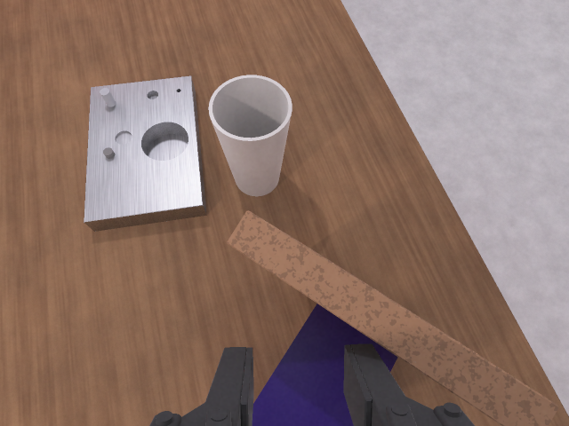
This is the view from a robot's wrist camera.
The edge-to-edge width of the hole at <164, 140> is 4.9 centimeters.
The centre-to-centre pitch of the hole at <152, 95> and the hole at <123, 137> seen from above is 6.2 centimeters.
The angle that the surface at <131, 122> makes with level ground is 0 deg.
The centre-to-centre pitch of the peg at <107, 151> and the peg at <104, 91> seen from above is 6.8 centimeters.
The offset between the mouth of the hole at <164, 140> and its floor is 2.1 centimeters.
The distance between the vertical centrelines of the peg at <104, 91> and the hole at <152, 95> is 4.5 centimeters.
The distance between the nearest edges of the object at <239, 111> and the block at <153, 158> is 3.1 centimeters.
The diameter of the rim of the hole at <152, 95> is 1.2 centimeters.
